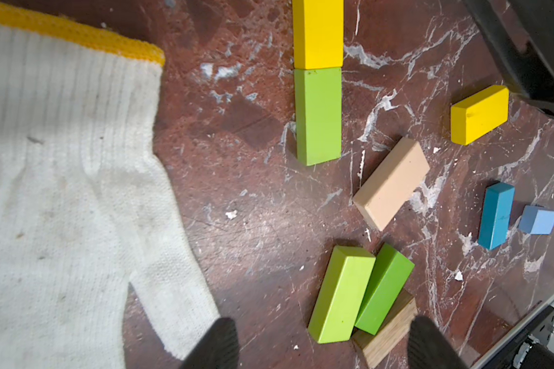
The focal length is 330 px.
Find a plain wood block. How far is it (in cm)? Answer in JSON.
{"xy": [389, 188], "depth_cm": 22.6}
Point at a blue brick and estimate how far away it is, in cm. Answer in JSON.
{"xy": [497, 204], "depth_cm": 32.4}
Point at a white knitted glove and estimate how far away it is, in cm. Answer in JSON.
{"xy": [15, 208], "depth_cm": 12.1}
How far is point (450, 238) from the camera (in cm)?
31.5
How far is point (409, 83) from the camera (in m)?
0.23
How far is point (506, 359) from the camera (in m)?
0.45
